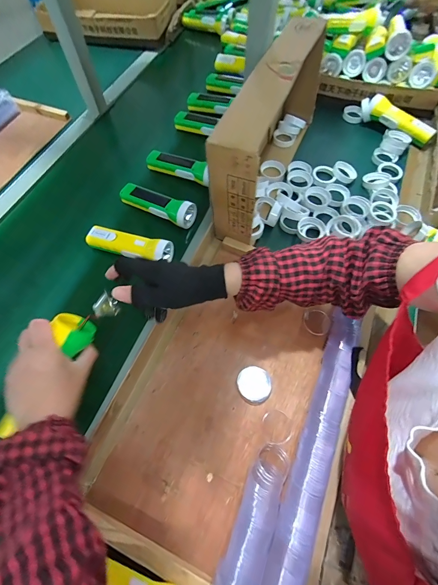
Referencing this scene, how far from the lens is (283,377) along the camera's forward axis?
17.41 inches

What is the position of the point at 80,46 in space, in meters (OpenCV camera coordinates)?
(-0.315, -0.560, 0.623)

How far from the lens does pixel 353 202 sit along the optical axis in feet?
1.902

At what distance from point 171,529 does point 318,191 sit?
0.632 meters

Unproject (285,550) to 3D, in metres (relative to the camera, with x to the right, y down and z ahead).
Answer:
(0.076, 0.295, 0.325)

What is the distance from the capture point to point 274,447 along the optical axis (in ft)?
1.323

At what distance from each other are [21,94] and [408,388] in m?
1.294

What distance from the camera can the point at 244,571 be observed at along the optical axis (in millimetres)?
318

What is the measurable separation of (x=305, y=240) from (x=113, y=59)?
41.03 inches

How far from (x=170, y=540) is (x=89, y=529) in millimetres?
166

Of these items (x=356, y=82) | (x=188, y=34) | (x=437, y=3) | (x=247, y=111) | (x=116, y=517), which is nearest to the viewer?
(x=116, y=517)

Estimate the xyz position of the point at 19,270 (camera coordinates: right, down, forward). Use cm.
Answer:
(-40.5, -4.4, 56.1)

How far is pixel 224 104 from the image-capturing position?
732 mm

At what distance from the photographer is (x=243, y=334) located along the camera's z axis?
1.550ft

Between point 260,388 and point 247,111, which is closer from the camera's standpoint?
point 260,388

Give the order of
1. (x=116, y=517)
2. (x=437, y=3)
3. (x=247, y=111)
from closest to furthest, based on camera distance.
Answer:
(x=116, y=517), (x=247, y=111), (x=437, y=3)

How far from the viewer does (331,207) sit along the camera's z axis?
59.9 cm

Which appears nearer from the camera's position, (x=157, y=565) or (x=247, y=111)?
(x=157, y=565)

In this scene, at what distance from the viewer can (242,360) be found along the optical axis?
17.98 inches

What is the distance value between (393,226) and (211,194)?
375 millimetres

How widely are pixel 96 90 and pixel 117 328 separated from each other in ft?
2.022

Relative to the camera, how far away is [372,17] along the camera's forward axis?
0.697 meters

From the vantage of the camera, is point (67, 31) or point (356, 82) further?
point (356, 82)
